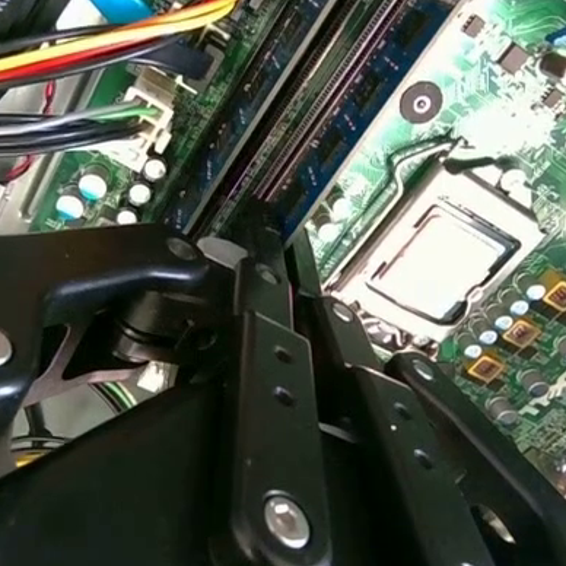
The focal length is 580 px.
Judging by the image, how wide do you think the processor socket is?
Best guess: 2.1 inches.
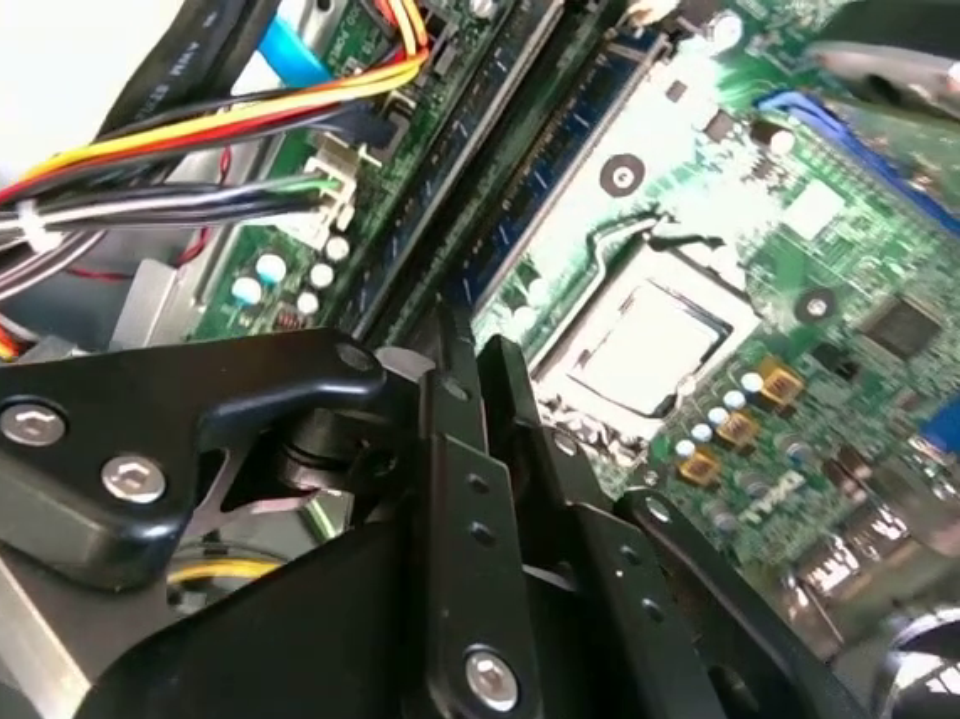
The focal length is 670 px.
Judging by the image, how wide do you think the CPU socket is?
Best guess: 2.2 inches.
